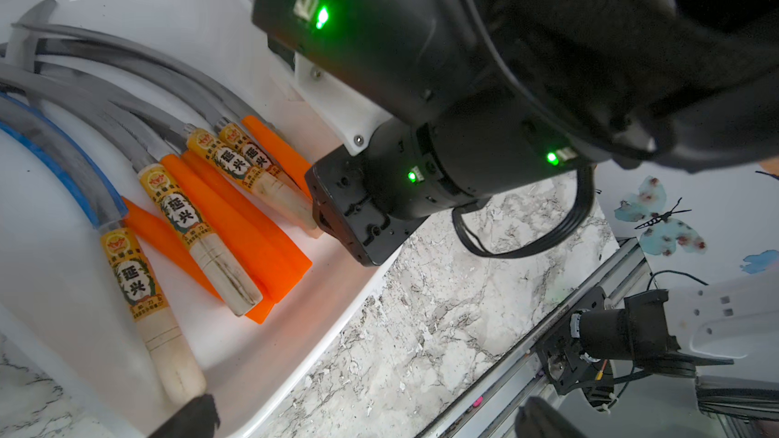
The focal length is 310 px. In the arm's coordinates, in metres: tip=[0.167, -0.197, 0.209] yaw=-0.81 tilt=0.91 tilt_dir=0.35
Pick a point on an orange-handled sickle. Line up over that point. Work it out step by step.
Orange-handled sickle: pixel (153, 230)
Going straight down, the gripper lands at: (262, 376)
Error right in the picture ≈ -0.089 m
Error up in the picture ≈ 0.100 m
Picture right, in the arm's axes = (cos(yaw), sin(yaw)) = (cos(-0.81), sin(-0.81)) = (0.689, -0.724)
Picture up, in the arm's axes = (-sin(yaw), cos(yaw)) = (0.724, 0.689)
Move = error right × picture right + error up × picture up = -0.089 × (0.689, -0.724) + 0.100 × (0.724, 0.689) = (0.011, 0.133) m
New position = tip + move = (0.167, -0.197) + (0.011, 0.133) = (0.178, -0.064) m
Distance to move = √(0.011² + 0.133²) = 0.133 m
Already lined up (within 0.02 m)? 0.133 ≥ 0.02, so no
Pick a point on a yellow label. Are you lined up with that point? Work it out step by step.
Yellow label: pixel (140, 289)
Going straight down, the gripper lands at: (262, 376)
Error right in the picture ≈ -0.087 m
Error up in the picture ≈ 0.054 m
Picture right, in the arm's axes = (cos(yaw), sin(yaw)) = (cos(-0.81), sin(-0.81)) = (0.689, -0.724)
Picture up, in the arm's axes = (-sin(yaw), cos(yaw)) = (0.724, 0.689)
Move = error right × picture right + error up × picture up = -0.087 × (0.689, -0.724) + 0.054 × (0.724, 0.689) = (-0.021, 0.100) m
New position = tip + move = (0.167, -0.197) + (-0.021, 0.100) = (0.146, -0.097) m
Distance to move = √((-0.021)² + 0.100²) = 0.102 m
Lined up (within 0.02 m)? 0.102 ≥ 0.02, so no
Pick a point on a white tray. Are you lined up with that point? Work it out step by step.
White tray: pixel (6, 236)
Going straight down, the gripper lands at: (262, 376)
Error right in the picture ≈ -0.175 m
Error up in the picture ≈ 0.086 m
Picture right, in the arm's axes = (cos(yaw), sin(yaw)) = (cos(-0.81), sin(-0.81)) = (0.689, -0.724)
Picture up, in the arm's axes = (-sin(yaw), cos(yaw)) = (0.724, 0.689)
Move = error right × picture right + error up × picture up = -0.175 × (0.689, -0.724) + 0.086 × (0.724, 0.689) = (-0.058, 0.186) m
New position = tip + move = (0.167, -0.197) + (-0.058, 0.186) = (0.109, -0.011) m
Distance to move = √((-0.058)² + 0.186²) = 0.195 m
Lined up (within 0.02 m)? 0.195 ≥ 0.02, so no
